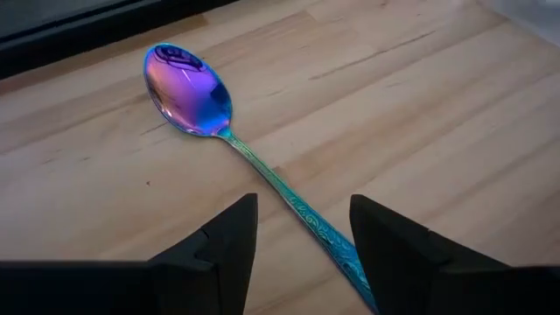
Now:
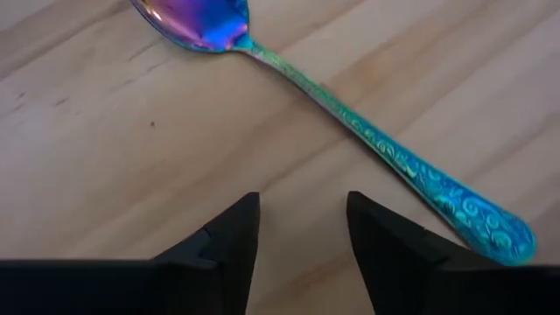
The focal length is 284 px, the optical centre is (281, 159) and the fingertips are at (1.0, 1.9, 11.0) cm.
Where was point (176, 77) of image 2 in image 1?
[172, 151]
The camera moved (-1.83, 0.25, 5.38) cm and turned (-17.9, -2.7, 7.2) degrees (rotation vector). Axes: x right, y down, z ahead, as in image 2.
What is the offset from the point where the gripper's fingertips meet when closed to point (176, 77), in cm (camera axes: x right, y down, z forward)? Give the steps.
Match in image 1: (172, 151)
Lens distortion: small
Without the rotation = (172, 151) rotated by (17.9, 2.7, -7.2) degrees = (176, 73)
Disparity in y = 73 − 77 = -4 px, too small to triangulate
Depth by eye ≈ 10.5 cm
Right of the camera = (x − centre x) × depth ÷ focal length = (176 − 281) × 10.5 ÷ 284 = -3.9 cm
Down from the camera = (y − centre y) × depth ÷ focal length = (77 − 159) × 10.5 ÷ 284 = -3.0 cm
Offset = (right, down, depth) − fingertips = (-3.9, -3.0, 10.5) − (1.0, 1.9, 11.0) = (-4.9, -4.9, -0.5) cm
Between the fingers? no
